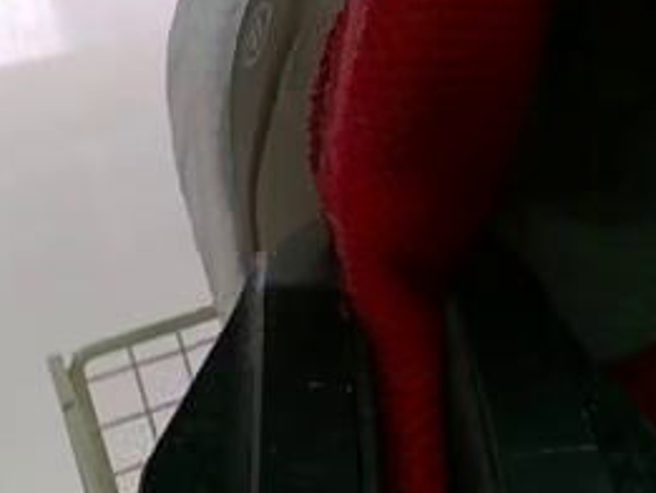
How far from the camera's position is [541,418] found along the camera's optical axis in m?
0.067

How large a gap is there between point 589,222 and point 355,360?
0.092 feet

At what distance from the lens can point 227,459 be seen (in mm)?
65

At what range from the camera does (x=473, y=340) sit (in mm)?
73

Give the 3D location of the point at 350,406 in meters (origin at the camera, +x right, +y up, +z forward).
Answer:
(0.001, -0.011, 0.068)

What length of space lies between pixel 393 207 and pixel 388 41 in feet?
0.040

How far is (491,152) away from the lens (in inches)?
2.90

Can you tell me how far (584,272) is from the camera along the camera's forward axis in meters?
0.087

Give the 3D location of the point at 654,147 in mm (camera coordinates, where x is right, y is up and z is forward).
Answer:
(29, 9, 89)

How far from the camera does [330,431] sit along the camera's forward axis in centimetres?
6.6

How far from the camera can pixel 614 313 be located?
0.087 metres

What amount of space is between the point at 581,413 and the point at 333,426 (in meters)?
0.017

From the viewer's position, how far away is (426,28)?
0.225 ft

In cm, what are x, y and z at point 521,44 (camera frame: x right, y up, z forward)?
(1.4, 1.4, 7.1)

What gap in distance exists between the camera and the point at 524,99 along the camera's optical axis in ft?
0.240
